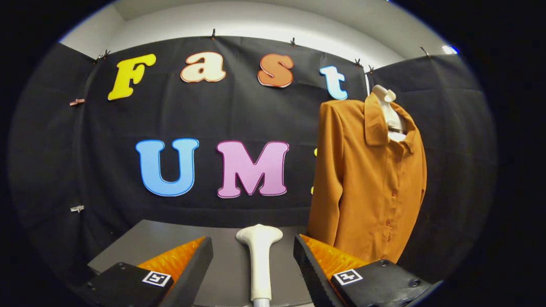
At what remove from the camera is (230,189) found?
79.5cm

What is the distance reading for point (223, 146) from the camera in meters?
0.79

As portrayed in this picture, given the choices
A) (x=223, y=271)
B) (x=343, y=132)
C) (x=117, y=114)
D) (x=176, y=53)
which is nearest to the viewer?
(x=223, y=271)

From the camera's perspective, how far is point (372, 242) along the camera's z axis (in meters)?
0.33

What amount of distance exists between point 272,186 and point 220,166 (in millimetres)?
292

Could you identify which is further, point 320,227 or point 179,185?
point 179,185

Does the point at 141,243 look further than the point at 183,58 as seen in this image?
No

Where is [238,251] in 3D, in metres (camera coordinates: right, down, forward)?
(-0.074, 0.260, 0.326)

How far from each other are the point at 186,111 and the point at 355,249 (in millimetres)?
903

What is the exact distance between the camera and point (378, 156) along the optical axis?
355mm

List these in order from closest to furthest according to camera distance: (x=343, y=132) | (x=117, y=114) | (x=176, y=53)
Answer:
(x=343, y=132), (x=117, y=114), (x=176, y=53)

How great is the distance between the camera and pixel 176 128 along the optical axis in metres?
0.71

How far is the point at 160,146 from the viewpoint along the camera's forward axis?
0.68 metres

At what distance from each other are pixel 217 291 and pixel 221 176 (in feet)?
2.09

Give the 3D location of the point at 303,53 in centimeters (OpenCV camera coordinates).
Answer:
(22.7, -77.9, 94.1)

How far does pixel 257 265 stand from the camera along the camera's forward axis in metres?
0.24

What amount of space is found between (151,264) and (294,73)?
1084 mm

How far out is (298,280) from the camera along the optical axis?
0.23 metres

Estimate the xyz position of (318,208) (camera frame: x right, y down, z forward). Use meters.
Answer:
(0.109, 0.143, 0.365)

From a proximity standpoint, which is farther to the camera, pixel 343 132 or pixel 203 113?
pixel 203 113

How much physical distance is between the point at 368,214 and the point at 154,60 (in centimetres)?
121.4

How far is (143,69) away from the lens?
0.62m

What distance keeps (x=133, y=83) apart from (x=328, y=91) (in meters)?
1.16
